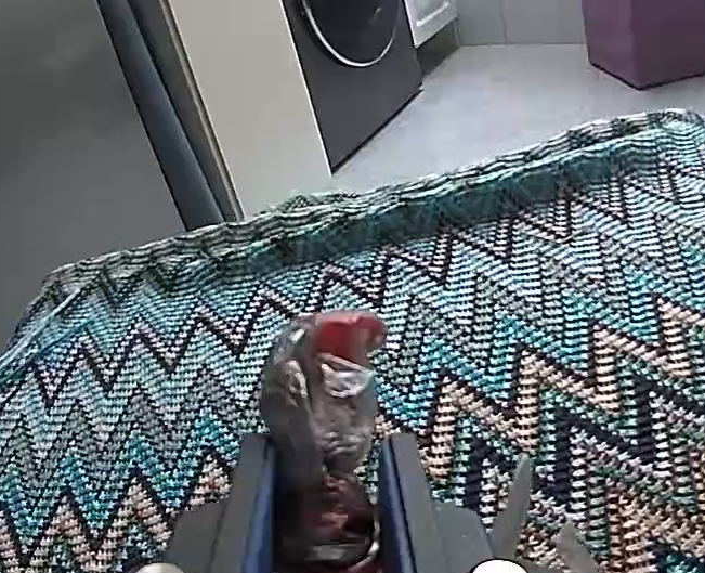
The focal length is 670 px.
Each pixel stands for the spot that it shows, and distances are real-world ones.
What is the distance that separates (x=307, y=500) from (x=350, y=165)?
1.623 meters

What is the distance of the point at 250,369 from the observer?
0.380 metres

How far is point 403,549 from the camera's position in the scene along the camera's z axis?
90 millimetres

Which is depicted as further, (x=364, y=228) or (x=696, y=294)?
(x=364, y=228)

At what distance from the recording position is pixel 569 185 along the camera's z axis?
1.483 ft

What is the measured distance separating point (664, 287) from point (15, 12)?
942 millimetres

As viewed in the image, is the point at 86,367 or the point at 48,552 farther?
the point at 86,367

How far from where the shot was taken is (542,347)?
341mm

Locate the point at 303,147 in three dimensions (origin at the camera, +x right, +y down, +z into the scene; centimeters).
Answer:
(-10.6, -30.3, 143.4)

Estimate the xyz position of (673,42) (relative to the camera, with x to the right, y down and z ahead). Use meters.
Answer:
(0.909, -0.682, 1.633)

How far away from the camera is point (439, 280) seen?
1.346 feet

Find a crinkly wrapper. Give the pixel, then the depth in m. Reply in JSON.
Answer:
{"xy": [324, 417], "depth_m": 0.122}

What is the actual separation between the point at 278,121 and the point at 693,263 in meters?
1.100

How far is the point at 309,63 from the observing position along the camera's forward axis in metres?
1.504

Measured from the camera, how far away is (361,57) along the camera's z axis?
168.7 cm

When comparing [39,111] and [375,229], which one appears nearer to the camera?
[375,229]

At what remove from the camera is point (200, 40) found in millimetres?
1123

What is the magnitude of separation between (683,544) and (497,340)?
0.510 ft
